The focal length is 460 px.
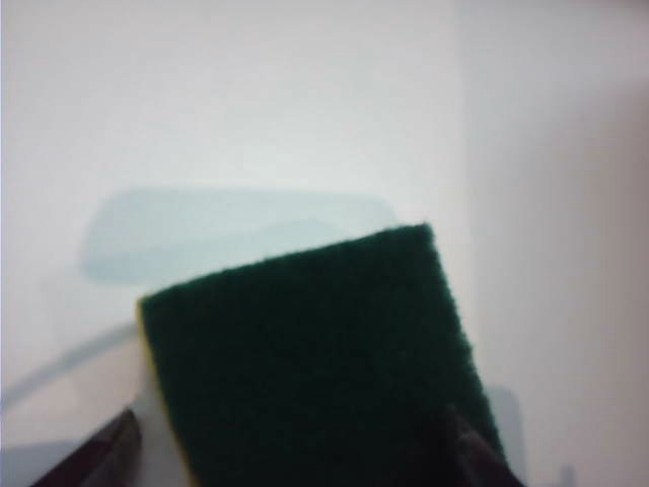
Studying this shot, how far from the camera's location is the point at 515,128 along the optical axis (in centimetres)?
17.0

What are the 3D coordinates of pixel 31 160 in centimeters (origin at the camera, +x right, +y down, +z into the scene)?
(-7.1, -2.0, 10.9)

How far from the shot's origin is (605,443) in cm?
15.0

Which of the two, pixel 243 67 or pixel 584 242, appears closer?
pixel 243 67

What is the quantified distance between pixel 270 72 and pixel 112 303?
0.08 meters

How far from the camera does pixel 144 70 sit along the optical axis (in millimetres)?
125

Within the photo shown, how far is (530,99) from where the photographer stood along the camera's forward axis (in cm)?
17.6

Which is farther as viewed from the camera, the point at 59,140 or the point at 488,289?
the point at 488,289

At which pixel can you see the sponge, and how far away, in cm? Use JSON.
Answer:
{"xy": [315, 355], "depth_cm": 9.8}

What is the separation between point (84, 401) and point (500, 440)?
4.39 inches

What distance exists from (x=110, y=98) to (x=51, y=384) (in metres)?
0.07

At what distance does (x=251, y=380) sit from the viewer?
9.4 cm

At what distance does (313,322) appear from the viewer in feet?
0.32

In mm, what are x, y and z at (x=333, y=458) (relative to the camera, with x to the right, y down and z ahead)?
(0, 44, 95)

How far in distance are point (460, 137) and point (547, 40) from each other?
0.07 meters

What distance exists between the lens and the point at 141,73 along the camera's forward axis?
0.12 metres

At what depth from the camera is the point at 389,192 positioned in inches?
5.66

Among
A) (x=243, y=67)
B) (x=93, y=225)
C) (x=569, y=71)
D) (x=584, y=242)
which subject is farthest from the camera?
(x=569, y=71)
